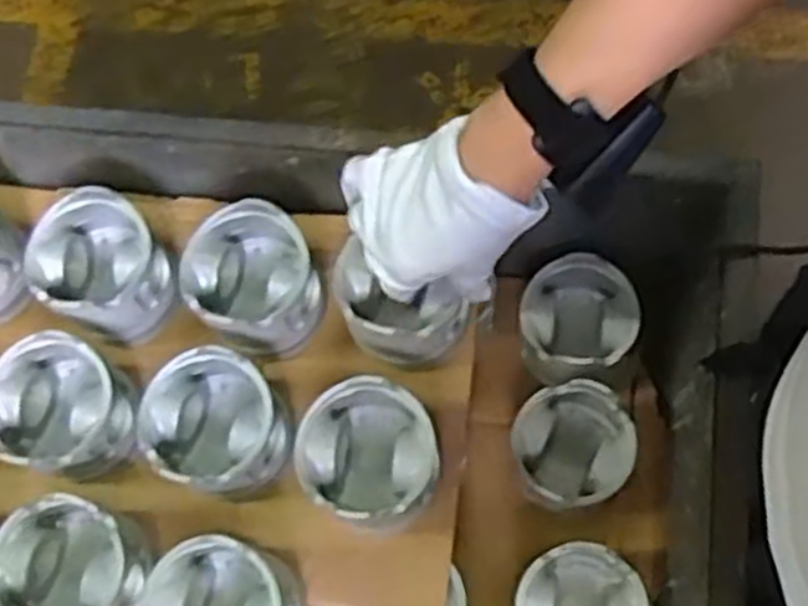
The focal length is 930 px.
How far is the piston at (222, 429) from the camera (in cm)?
64.9
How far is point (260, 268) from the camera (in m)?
0.648
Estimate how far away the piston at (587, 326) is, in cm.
75.2
